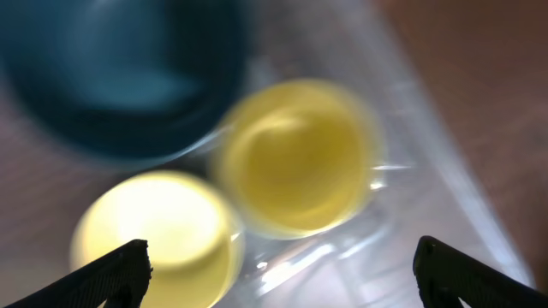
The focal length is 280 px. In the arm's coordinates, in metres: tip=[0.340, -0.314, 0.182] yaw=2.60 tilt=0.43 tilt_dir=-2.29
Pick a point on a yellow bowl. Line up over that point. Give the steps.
Yellow bowl: at (164, 209)
Where the gripper would land: (260, 180)
Gap right in the image ≈ -0.088 m
Gap up in the image ≈ -0.024 m
Image right, in the arm's axes = (cos(yaw), sin(yaw)) = (cos(2.60), sin(2.60)) = (-0.857, 0.516)
Image up, in the arm's axes = (-sin(yaw), cos(yaw)) = (-0.516, -0.857)
Move = gap right × image right + gap up × image up = -0.088 × (-0.857, 0.516) + (-0.024) × (-0.516, -0.857) = (0.088, -0.025) m
Target = tip + move = (0.340, -0.314) + (0.088, -0.025) = (0.428, -0.339) m
Distance to move = √(0.088² + (-0.025)²) = 0.091 m
Lined up before the move (within 0.02 m)? 0.091 ≥ 0.02, so no
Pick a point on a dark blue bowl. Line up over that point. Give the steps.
Dark blue bowl: at (124, 68)
Where the gripper would land: (260, 180)
Gap right in the image ≈ -0.120 m
Gap up in the image ≈ 0.102 m
Image right, in the arm's axes = (cos(yaw), sin(yaw)) = (cos(2.60), sin(2.60)) = (-0.857, 0.516)
Image up, in the arm's axes = (-sin(yaw), cos(yaw)) = (-0.516, -0.857)
Move = gap right × image right + gap up × image up = -0.120 × (-0.857, 0.516) + 0.102 × (-0.516, -0.857) = (0.050, -0.149) m
Target = tip + move = (0.340, -0.314) + (0.050, -0.149) = (0.390, -0.463) m
Distance to move = √(0.050² + (-0.149)²) = 0.157 m
Lined up before the move (within 0.02 m)? 0.157 ≥ 0.02, so no
